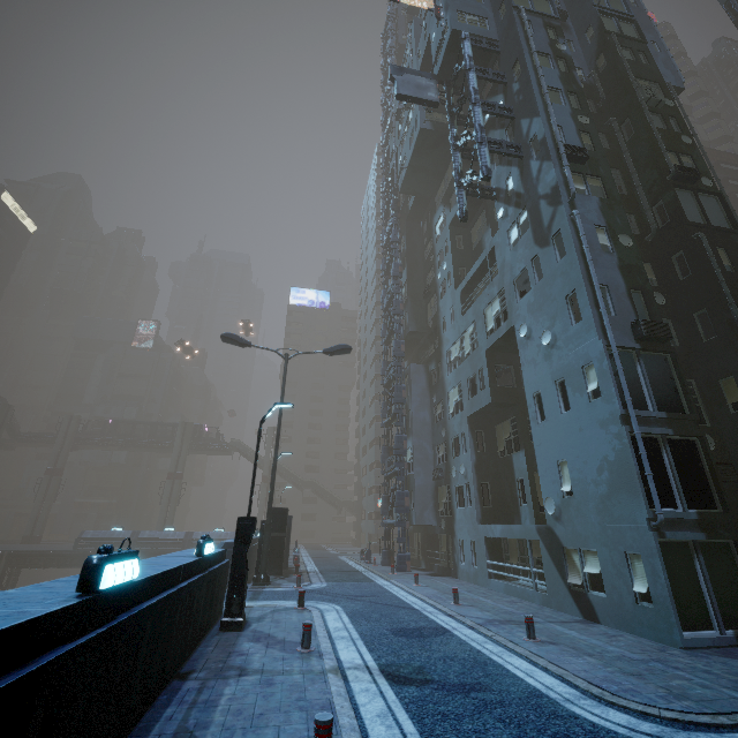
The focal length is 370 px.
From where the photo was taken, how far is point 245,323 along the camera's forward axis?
194 feet

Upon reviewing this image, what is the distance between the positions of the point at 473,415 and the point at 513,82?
18.6 meters

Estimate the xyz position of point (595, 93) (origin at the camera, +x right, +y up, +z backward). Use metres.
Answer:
(13.56, 16.46, -22.08)

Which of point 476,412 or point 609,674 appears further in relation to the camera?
point 476,412

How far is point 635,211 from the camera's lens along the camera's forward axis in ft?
60.3

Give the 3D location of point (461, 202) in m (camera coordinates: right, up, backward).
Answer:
(5.04, 9.04, -20.02)

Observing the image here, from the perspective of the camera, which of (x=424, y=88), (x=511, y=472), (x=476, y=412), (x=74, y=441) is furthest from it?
(x=74, y=441)

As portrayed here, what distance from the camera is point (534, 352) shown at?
1620 centimetres

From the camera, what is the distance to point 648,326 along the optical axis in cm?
1327

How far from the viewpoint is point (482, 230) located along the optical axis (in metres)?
25.9

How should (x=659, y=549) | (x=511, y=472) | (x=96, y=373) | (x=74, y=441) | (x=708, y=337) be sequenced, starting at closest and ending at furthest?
(x=659, y=549)
(x=708, y=337)
(x=511, y=472)
(x=74, y=441)
(x=96, y=373)

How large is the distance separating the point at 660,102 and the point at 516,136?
7.93 m

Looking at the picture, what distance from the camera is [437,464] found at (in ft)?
86.7

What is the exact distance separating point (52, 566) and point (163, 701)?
5067cm

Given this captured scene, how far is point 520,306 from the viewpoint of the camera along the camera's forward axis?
17.6 meters

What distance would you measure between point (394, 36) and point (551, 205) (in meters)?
49.6

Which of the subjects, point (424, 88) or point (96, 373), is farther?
point (96, 373)

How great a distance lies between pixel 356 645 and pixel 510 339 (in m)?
15.3

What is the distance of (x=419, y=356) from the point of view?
32.8 m

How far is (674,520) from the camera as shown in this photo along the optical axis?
34.8 ft

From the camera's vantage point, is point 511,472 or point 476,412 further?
point 476,412

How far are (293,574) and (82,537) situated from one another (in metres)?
35.5

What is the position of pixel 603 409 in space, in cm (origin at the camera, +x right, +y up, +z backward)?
(778, -136, -1223)
